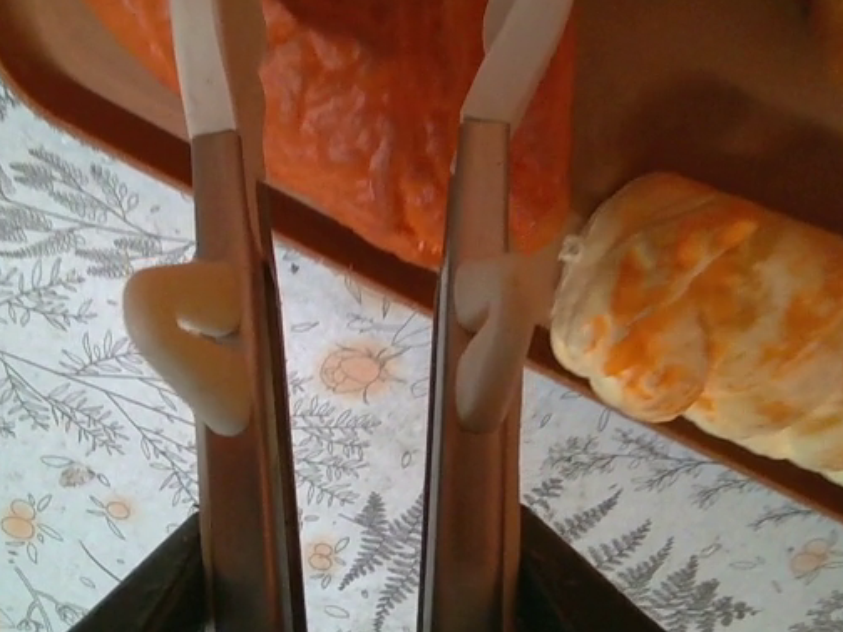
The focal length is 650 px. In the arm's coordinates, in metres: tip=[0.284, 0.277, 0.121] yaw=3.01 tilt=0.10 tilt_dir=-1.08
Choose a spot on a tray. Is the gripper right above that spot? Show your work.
Tray: at (701, 79)
Where the gripper would land: (375, 301)
Error right in the picture ≈ 0.084 m
Error up in the picture ≈ 0.059 m
Picture right, in the arm's axes = (cos(yaw), sin(yaw)) = (cos(3.01), sin(3.01)) = (-0.991, 0.131)
Picture up, in the arm's axes = (-sin(yaw), cos(yaw)) = (-0.131, -0.991)
Move = error right × picture right + error up × picture up = 0.084 × (-0.991, 0.131) + 0.059 × (-0.131, -0.991) = (-0.091, -0.047) m
New position = tip + move = (0.284, 0.277) + (-0.091, -0.047) = (0.193, 0.230) m
Length of the move = √((-0.091)² + (-0.047)²) = 0.102 m
Lined up (within 0.02 m)? 0.102 ≥ 0.02, so no
